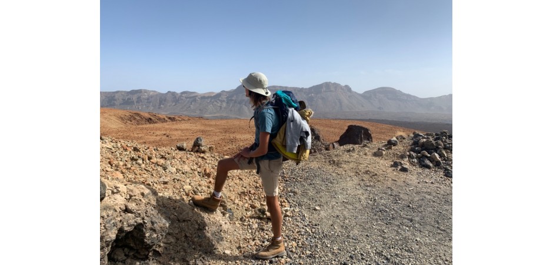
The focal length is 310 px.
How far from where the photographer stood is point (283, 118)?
2613 millimetres

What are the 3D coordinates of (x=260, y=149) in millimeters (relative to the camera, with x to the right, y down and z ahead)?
(-127, 141, 2523)

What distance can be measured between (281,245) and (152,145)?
9.36 meters

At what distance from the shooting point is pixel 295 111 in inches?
103

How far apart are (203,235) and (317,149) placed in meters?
6.23

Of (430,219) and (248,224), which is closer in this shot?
(248,224)

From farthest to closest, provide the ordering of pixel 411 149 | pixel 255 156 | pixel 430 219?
pixel 411 149 > pixel 430 219 > pixel 255 156

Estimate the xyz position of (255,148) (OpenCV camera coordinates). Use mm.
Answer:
(-182, 136, 2709)

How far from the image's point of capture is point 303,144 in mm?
2641

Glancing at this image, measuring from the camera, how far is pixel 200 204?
319 cm

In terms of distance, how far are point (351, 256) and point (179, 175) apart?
2281 mm

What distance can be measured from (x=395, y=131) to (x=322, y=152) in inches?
542

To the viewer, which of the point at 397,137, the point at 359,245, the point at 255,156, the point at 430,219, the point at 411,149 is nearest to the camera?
the point at 255,156

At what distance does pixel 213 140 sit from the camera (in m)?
12.4

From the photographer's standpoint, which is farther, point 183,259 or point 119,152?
point 119,152

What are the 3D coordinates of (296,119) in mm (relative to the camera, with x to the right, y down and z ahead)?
(163, -105, 2568)

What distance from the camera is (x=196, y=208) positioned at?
315cm

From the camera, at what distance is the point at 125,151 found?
404 cm

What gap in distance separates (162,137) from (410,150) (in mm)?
9738

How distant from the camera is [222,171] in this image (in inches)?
112

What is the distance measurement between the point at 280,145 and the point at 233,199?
1776 mm

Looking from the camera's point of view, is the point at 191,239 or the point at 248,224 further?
the point at 248,224

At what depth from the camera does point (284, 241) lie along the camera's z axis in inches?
135
